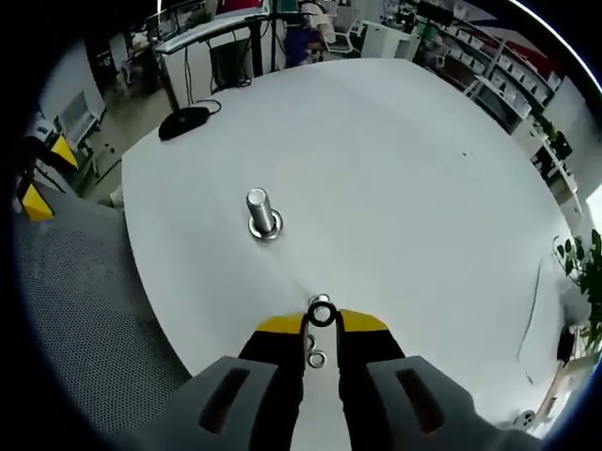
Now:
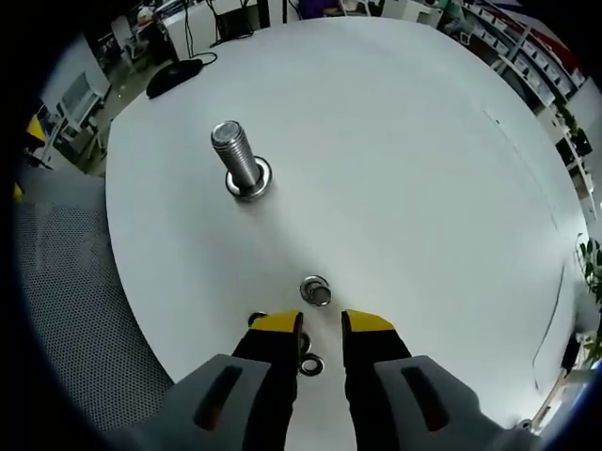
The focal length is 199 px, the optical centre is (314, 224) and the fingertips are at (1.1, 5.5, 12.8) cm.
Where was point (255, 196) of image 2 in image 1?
[271, 239]
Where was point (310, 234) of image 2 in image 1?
[313, 266]
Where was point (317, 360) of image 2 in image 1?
[322, 354]
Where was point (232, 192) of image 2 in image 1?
[255, 235]
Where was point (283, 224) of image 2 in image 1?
[293, 259]
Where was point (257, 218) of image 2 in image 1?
[272, 256]
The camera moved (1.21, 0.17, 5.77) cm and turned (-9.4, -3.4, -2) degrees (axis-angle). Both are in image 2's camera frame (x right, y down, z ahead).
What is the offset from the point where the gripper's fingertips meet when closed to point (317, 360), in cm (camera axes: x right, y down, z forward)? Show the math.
Same point in image 1: (322, 354)
Lens distortion: too large to triangulate
Estimated depth ≈ 11.8 cm
Right of the camera ≈ 0.2 cm
Down from the camera ≈ 9.7 cm
From the fingertips = (right, down, depth) - fingertips = (0.2, 9.7, 11.8) - (1.1, 5.5, 12.8) = (-0.9, 4.2, -1.0) cm
Would closing now pinch that exact spot? no
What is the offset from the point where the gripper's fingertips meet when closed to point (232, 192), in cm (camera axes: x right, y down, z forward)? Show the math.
Same point in image 1: (255, 235)
Lens distortion: small
Corrected for the turn = (255, 235) rotated by (9.4, 3.4, 2) degrees = (268, 200)
Disparity in x = 268 - 232 = 36 px
Pixels from centre = 268 - 314 = -46 px
Depth = (focal length * move right - pixels from centre * move ahead) / disparity = (199 * 1.21 - (-46) * 5.77) / 36 = (240.79 - (-265.42)) / 36 = 506.21 / 36 = 14.1 cm
Right of the camera ≈ -6.2 cm
Down from the camera ≈ -2.5 cm
From the fingertips = (right, down, depth) - fingertips = (-6.2, -2.5, 14.1) - (1.1, 5.5, 12.8) = (-7.3, -8.0, 1.3) cm
Would closing now pinch that exact spot? no
